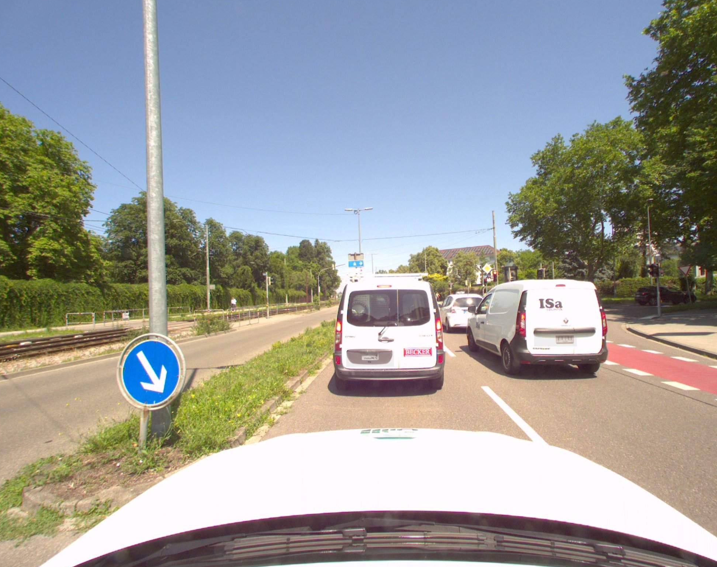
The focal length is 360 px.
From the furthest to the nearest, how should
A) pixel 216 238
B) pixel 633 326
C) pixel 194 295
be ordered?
pixel 216 238 > pixel 194 295 > pixel 633 326

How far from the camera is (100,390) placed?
660 cm

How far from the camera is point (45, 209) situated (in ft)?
81.2

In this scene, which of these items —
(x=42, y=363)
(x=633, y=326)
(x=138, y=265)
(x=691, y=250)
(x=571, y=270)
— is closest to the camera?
(x=42, y=363)

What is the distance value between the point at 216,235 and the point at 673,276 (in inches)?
2565

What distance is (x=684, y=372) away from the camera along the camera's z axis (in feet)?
20.0

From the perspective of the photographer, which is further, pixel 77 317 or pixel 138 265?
pixel 138 265

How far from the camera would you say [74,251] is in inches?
1076

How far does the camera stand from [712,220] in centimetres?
1827

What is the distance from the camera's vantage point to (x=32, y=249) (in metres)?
24.6

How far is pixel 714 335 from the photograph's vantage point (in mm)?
9716

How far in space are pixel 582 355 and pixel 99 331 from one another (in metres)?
24.3

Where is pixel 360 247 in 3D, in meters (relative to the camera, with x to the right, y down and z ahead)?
(0.26, -2.93, 29.77)

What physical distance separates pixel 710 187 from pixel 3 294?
122 ft

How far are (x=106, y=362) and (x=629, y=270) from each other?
272 ft

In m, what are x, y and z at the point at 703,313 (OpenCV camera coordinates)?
(18.46, 1.59, 17.73)

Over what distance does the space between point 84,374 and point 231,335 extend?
786cm

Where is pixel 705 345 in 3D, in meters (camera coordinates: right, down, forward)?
(8.79, 1.55, 8.37)

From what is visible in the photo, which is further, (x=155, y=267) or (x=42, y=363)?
(x=155, y=267)

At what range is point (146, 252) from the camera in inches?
1727

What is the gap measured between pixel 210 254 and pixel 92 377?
40.2 metres

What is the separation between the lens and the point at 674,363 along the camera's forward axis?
271 inches
